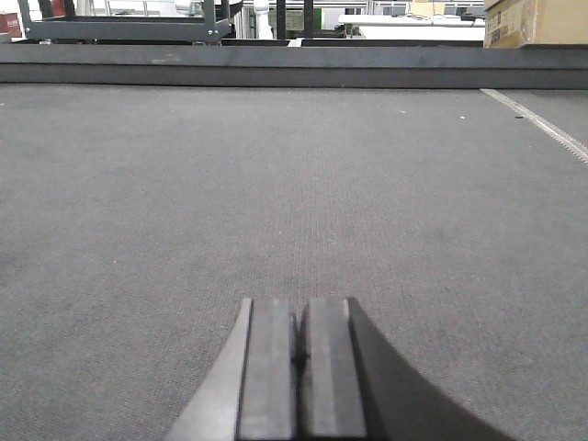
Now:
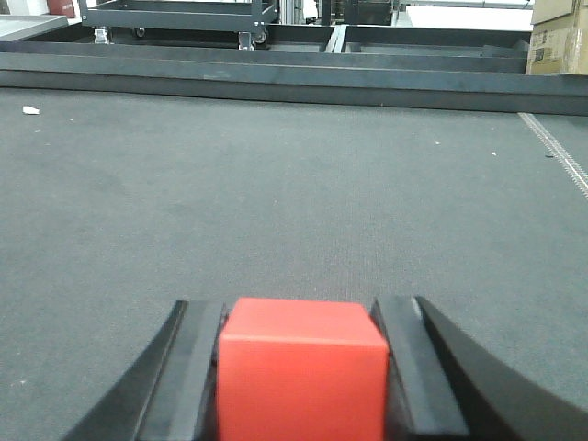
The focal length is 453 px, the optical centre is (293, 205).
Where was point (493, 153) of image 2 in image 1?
[462, 117]
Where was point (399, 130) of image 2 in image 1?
[362, 103]
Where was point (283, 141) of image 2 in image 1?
[240, 115]
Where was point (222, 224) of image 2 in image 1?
[170, 182]
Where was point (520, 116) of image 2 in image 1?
[483, 91]
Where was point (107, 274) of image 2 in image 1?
[25, 230]
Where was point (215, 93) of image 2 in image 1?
[165, 79]
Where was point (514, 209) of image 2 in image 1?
[491, 158]
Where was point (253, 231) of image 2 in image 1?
[206, 186]
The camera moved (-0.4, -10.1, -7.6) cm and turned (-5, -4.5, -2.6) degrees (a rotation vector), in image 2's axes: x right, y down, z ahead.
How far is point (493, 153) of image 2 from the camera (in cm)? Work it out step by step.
Same point in image 1: (462, 117)
Lens distortion: small
With the camera's turn undone = (462, 117) rotated by (5, 4.5, 2.6) degrees = (513, 80)
Disparity in y = 80 - 153 = -73 px
Pixels from centre = 80 - 205 = -125 px
Depth = (focal length * move down - pixels from centre * move ahead) / disparity = (453 * (-10.1) - (-125) * (-7.6)) / (-73) = (-4575.3 - 950) / (-73) = -5525.3 / (-73) = 75.7 cm
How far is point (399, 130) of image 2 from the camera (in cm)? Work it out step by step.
Same point in image 1: (362, 103)
Lens distortion: small
With the camera's turn undone = (362, 103) rotated by (5, 4.5, 2.6) degrees = (407, 63)
Disparity in y = 63 - 130 = -67 px
Pixels from centre = 63 - 205 = -142 px
Depth = (focal length * move down - pixels from centre * move ahead) / disparity = (453 * (-10.1) - (-142) * (-7.6)) / (-67) = (-4575.3 - 1079.2) / (-67) = -5654.5 / (-67) = 84.4 cm
